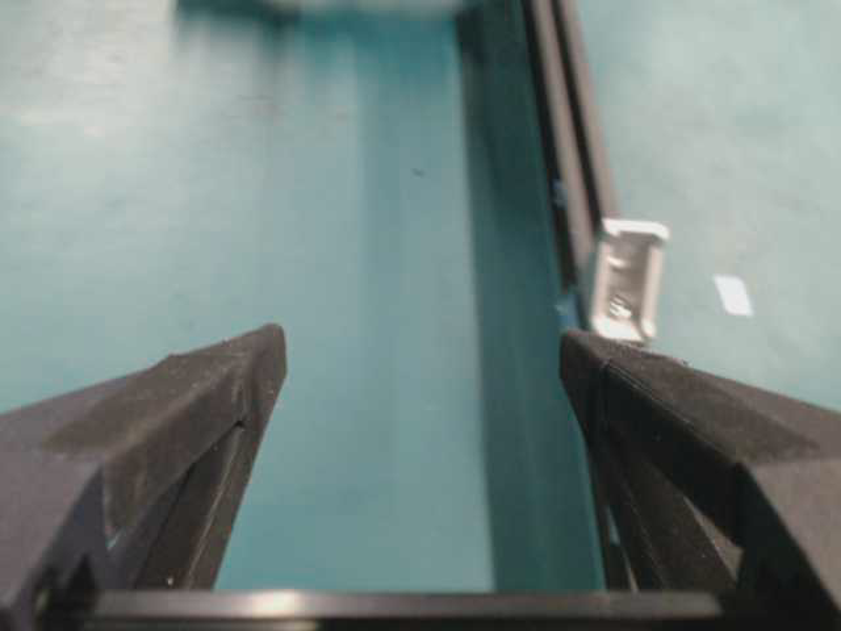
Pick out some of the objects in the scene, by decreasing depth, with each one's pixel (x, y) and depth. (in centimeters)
- dark metal rail: [582, 193]; 30.1 cm
- silver metal bracket: [628, 260]; 26.6 cm

